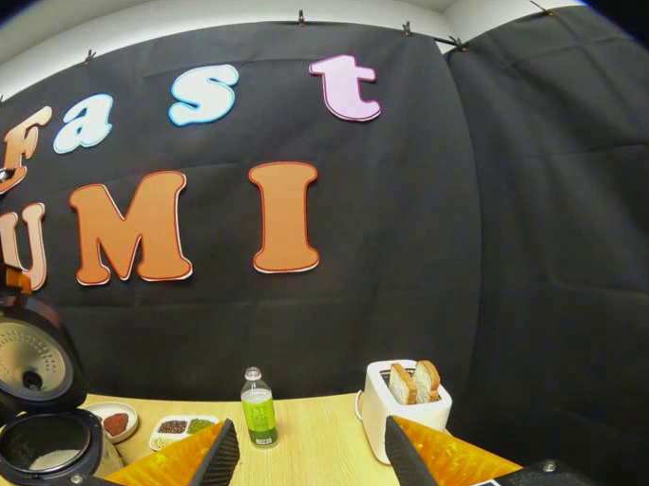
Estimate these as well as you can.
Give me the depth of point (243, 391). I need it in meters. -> The camera is 0.46 m from point (243, 391).
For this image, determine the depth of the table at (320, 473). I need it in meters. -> Depth: 0.36 m.
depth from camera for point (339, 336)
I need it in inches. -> Looks like 29 in.
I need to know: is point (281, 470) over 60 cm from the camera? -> no
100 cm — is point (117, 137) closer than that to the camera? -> yes
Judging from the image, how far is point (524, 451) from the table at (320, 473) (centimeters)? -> Around 59 cm, point to point.
